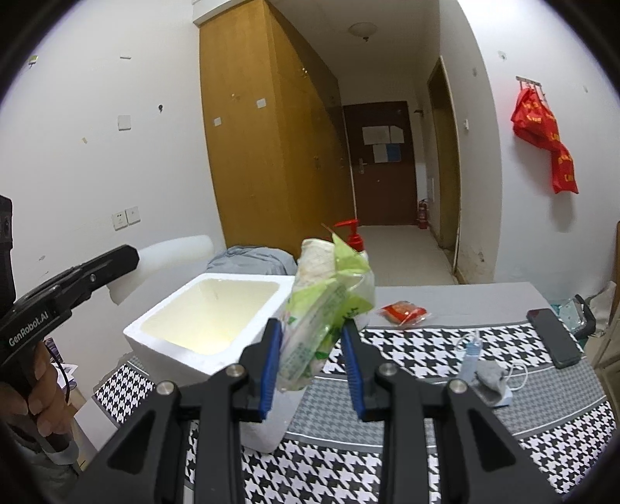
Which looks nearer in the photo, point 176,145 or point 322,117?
point 176,145

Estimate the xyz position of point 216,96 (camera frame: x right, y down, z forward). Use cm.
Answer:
(-66.4, -118.6, 128.0)

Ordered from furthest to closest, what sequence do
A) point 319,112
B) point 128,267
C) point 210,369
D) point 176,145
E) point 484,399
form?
point 319,112 > point 176,145 > point 484,399 > point 210,369 > point 128,267

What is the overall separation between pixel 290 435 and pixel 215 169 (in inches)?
66.87

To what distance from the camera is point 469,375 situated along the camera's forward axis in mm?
220

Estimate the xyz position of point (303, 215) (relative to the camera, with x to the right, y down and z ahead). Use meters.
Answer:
(-0.047, -0.355, 1.712)

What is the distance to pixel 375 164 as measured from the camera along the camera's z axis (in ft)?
11.358

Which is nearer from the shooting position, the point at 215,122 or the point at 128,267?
the point at 128,267

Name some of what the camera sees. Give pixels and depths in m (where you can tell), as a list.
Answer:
- green tissue pack [326, 306]: 0.112 m
- box [167, 337]
- houndstooth tablecloth [426, 341]: 0.363 m
- small bottle [471, 349]: 0.224 m
- red packet [403, 312]: 0.416 m
- grey sock [490, 374]: 0.220 m

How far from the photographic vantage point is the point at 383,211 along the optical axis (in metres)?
3.726

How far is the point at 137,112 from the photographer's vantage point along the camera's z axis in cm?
86.0

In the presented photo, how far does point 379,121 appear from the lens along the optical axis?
10.293ft

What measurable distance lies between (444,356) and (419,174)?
367.7 cm

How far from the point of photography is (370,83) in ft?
9.499

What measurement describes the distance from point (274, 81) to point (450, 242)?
248.1cm

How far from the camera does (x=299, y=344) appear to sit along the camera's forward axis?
0.110 meters

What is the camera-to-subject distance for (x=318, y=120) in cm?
202.6

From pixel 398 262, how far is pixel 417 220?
1.450m
